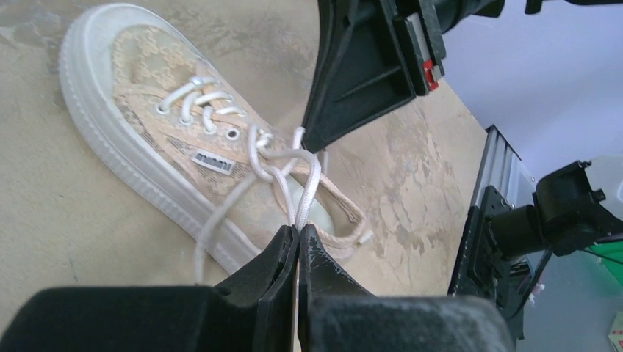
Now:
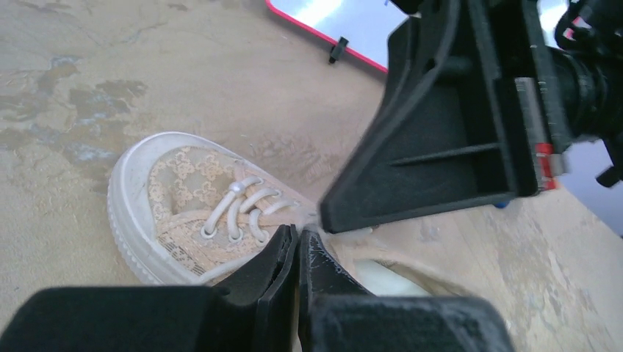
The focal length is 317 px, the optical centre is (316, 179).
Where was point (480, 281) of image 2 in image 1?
[369, 149]
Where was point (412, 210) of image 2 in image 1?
moved
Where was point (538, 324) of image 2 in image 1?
[410, 181]
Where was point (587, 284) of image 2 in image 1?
[451, 158]
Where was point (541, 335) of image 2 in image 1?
[411, 189]
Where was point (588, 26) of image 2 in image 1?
out of view
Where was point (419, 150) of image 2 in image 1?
moved
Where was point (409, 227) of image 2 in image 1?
hidden
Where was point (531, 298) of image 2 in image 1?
[408, 164]
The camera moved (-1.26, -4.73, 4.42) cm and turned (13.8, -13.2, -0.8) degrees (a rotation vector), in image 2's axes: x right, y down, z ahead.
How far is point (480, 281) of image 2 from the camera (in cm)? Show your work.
Match in image 1: (369, 149)
Lens distortion: small
With the camera's turn undone = (369, 149) rotated by (-13.8, 13.2, 0.8) degrees = (449, 228)
Shift in y = 228 − 281 = -53 px
Pixels from centre = 228 − 179 = 49 px
Depth = (focal length × move down − pixels from centre × move ahead) / shift = (317 × (-4.73) − 49 × 4.42) / (-53) = (-1499.41 − 216.58) / (-53) = -1715.99 / (-53) = 32.4 cm
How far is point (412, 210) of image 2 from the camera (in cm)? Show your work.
Match in image 1: it moved, so can't triangulate
Depth by eye ≈ 12.9 cm
